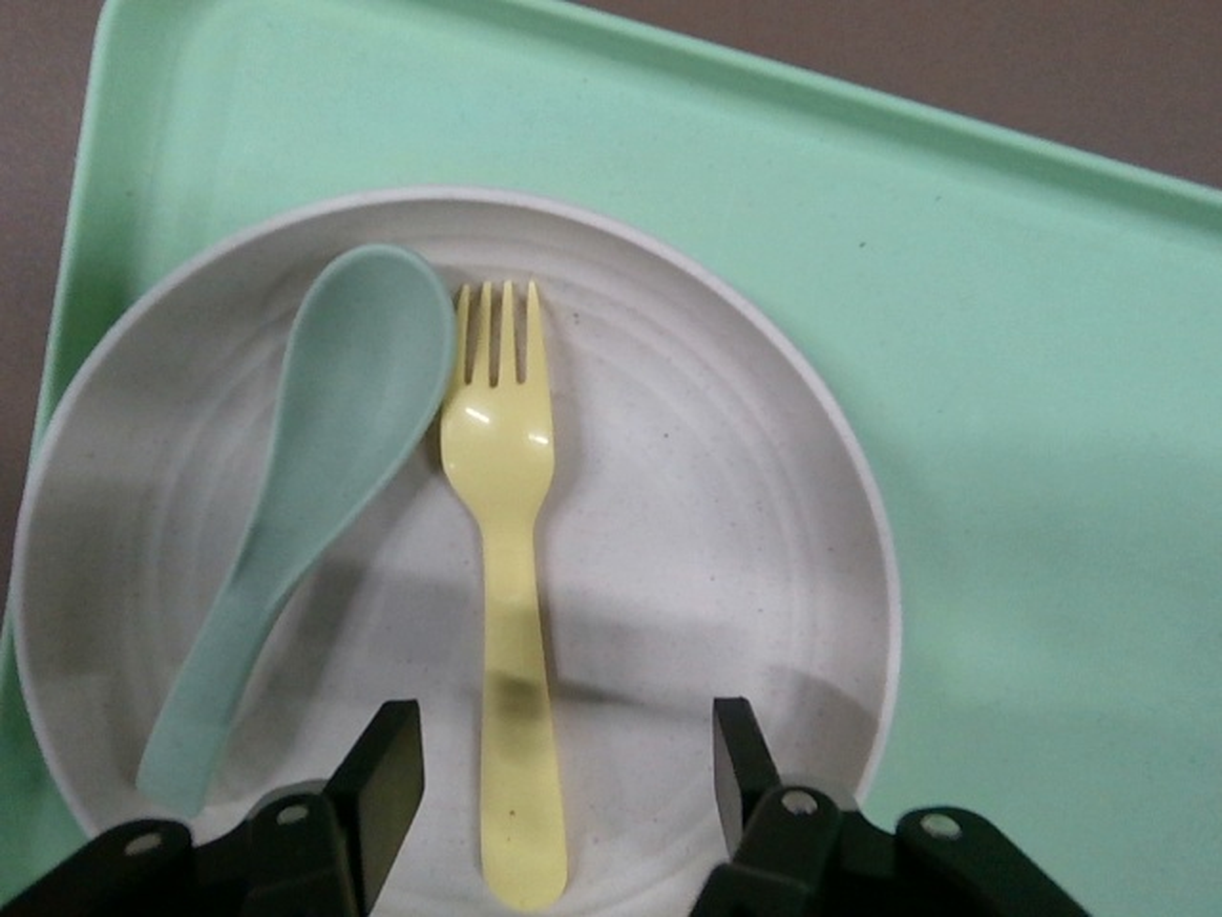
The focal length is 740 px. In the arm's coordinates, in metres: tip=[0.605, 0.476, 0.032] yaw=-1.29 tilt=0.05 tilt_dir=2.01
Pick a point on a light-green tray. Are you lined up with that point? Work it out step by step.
Light-green tray: pixel (1032, 383)
Spot straight below the gripper: (577, 679)
Offset right in the image ≈ 0.113 m
Offset up in the image ≈ 0.075 m
Image right, in the arm's axes = (cos(yaw), sin(yaw)) = (cos(-1.29), sin(-1.29)) = (0.277, -0.961)
Image up, in the arm's axes = (-sin(yaw), cos(yaw)) = (0.961, 0.277)
Move = offset right · image right + offset up · image up = 0.113 · (0.277, -0.961) + 0.075 · (0.961, 0.277) = (0.103, -0.088) m
Target = tip + move = (0.605, 0.476) + (0.103, -0.088) = (0.708, 0.388) m
Length of the move = √(0.103² + (-0.088)²) = 0.135 m
Lined up (within 0.02 m)? 0.135 ≥ 0.02, so no
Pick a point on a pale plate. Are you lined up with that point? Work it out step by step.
Pale plate: pixel (724, 554)
Spot straight below the gripper: (577, 679)
Offset right in the image ≈ 0.037 m
Offset up in the image ≈ 0.032 m
Image right, in the arm's axes = (cos(yaw), sin(yaw)) = (cos(-1.29), sin(-1.29)) = (0.277, -0.961)
Image up, in the arm's axes = (-sin(yaw), cos(yaw)) = (0.961, 0.277)
Move = offset right · image right + offset up · image up = 0.037 · (0.277, -0.961) + 0.032 · (0.961, 0.277) = (0.041, -0.027) m
Target = tip + move = (0.605, 0.476) + (0.041, -0.027) = (0.646, 0.449) m
Length of the move = √(0.041² + (-0.027)²) = 0.049 m
Lined up (within 0.02 m)? 0.049 ≥ 0.02, so no
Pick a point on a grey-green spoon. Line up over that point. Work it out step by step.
Grey-green spoon: pixel (316, 476)
Spot straight below the gripper: (577, 679)
Offset right in the image ≈ -0.059 m
Offset up in the image ≈ 0.056 m
Image right, in the arm's axes = (cos(yaw), sin(yaw)) = (cos(-1.29), sin(-1.29)) = (0.277, -0.961)
Image up, in the arm's axes = (-sin(yaw), cos(yaw)) = (0.961, 0.277)
Move = offset right · image right + offset up · image up = -0.059 · (0.277, -0.961) + 0.056 · (0.961, 0.277) = (0.037, 0.072) m
Target = tip + move = (0.605, 0.476) + (0.037, 0.072) = (0.642, 0.548) m
Length of the move = √(0.037² + 0.072²) = 0.081 m
Lined up before the move (within 0.02 m)? 0.081 ≥ 0.02, so no
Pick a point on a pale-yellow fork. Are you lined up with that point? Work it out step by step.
Pale-yellow fork: pixel (501, 476)
Spot straight below the gripper: (577, 679)
Offset right in the image ≈ -0.016 m
Offset up in the image ≈ 0.054 m
Image right, in the arm's axes = (cos(yaw), sin(yaw)) = (cos(-1.29), sin(-1.29)) = (0.277, -0.961)
Image up, in the arm's axes = (-sin(yaw), cos(yaw)) = (0.961, 0.277)
Move = offset right · image right + offset up · image up = -0.016 · (0.277, -0.961) + 0.054 · (0.961, 0.277) = (0.047, 0.030) m
Target = tip + move = (0.605, 0.476) + (0.047, 0.030) = (0.652, 0.506) m
Length of the move = √(0.047² + 0.030²) = 0.056 m
Lined up (within 0.02 m)? 0.056 ≥ 0.02, so no
